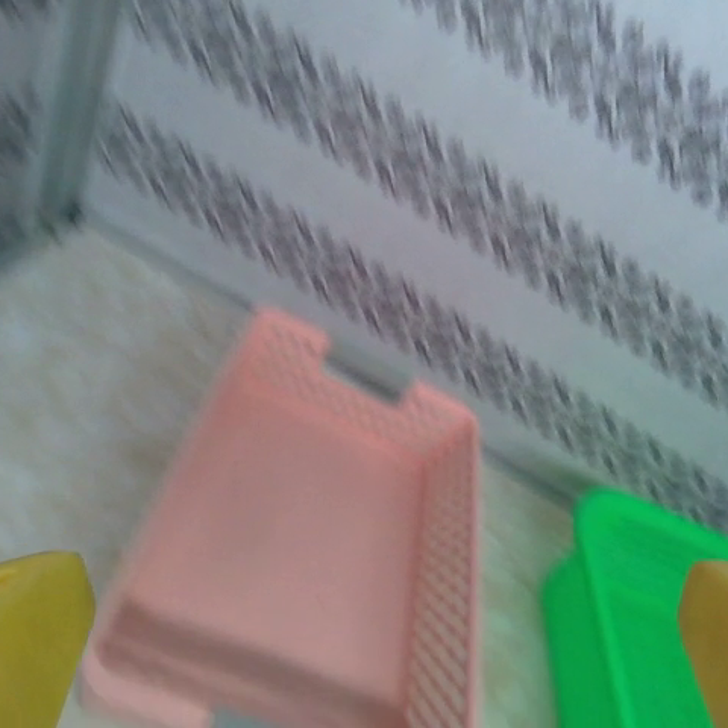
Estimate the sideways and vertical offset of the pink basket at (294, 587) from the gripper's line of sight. 2.4 in left, then 9.6 in down
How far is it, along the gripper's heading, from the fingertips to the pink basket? 9.2 in
